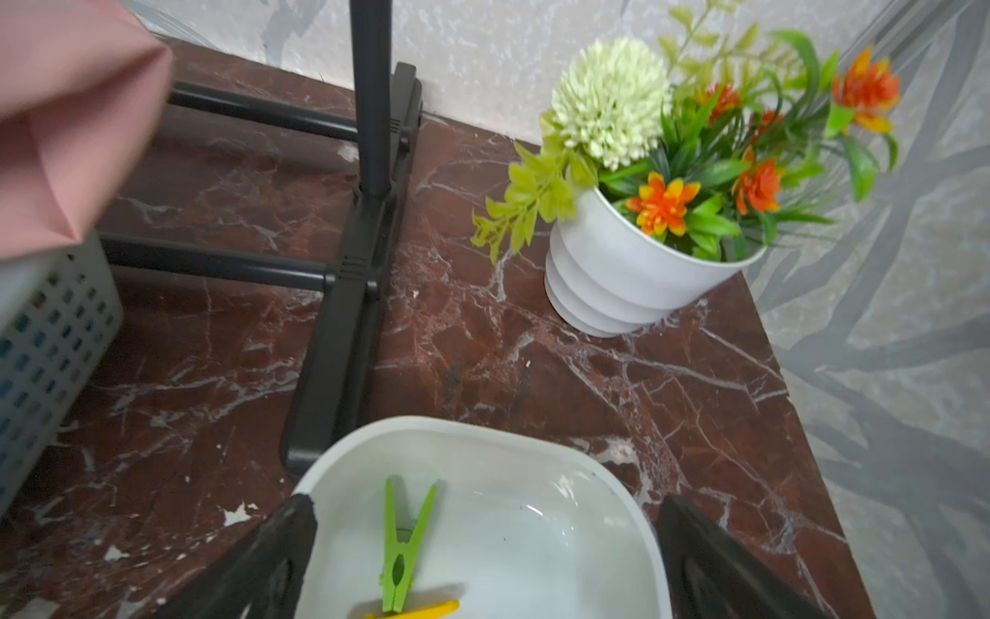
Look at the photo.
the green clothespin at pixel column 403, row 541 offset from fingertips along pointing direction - 53 millimetres.
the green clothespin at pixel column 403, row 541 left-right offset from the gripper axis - 44 millimetres left.
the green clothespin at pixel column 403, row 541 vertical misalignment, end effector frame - 100 millimetres down.
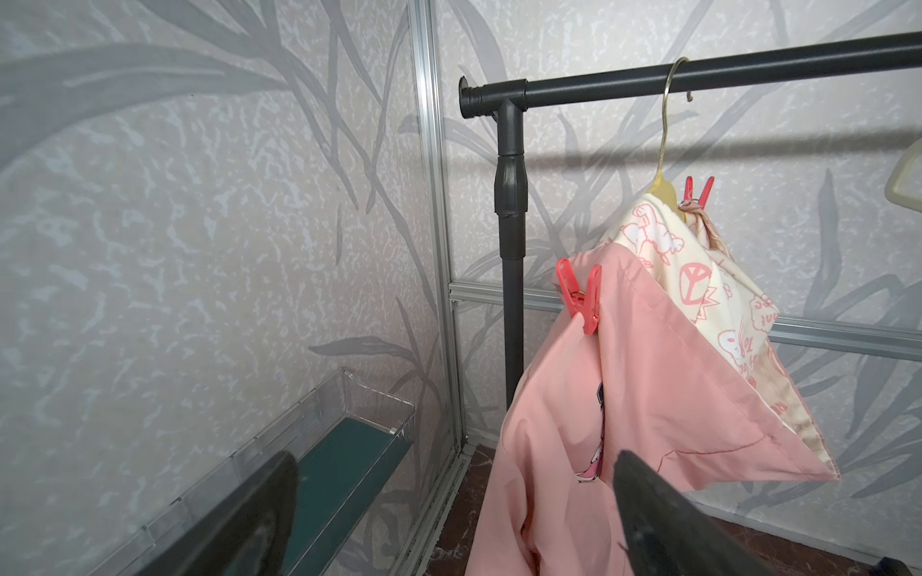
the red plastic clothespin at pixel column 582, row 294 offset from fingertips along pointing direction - 151 millimetres.
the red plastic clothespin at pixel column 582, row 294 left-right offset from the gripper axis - 92 millimetres right.
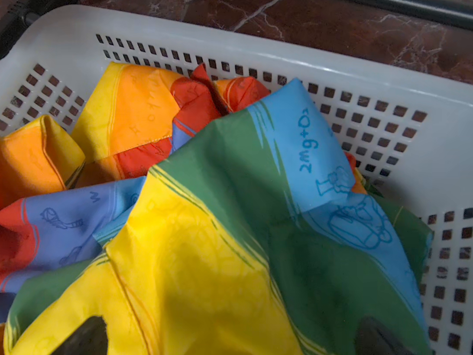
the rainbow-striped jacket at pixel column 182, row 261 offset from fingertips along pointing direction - 24 millimetres.
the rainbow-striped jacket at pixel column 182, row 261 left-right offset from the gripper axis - 19 millimetres left.
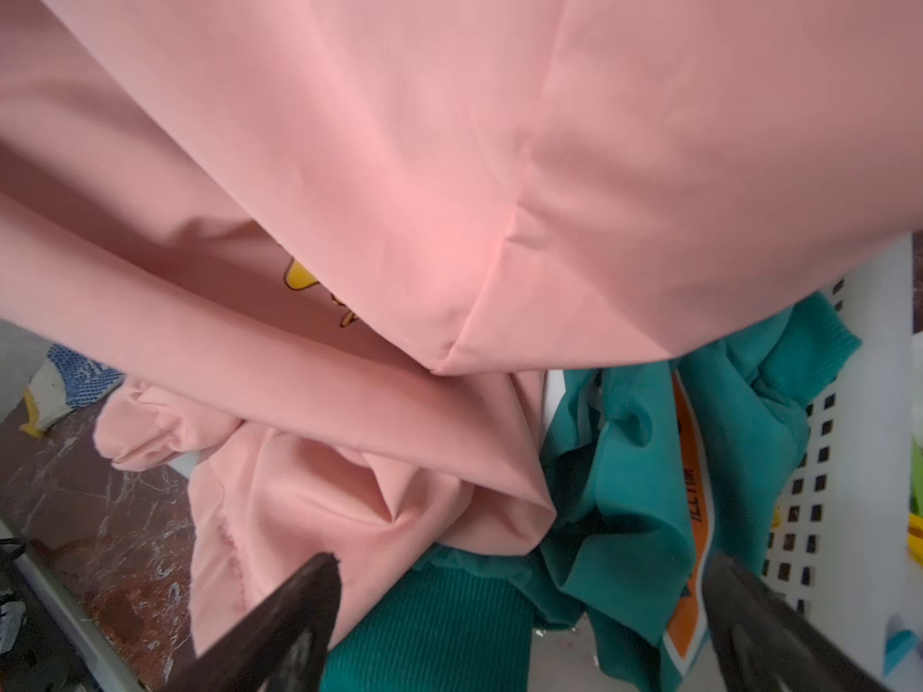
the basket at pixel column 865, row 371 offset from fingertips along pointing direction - 64 millimetres.
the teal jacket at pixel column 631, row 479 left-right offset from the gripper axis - 33 millimetres right.
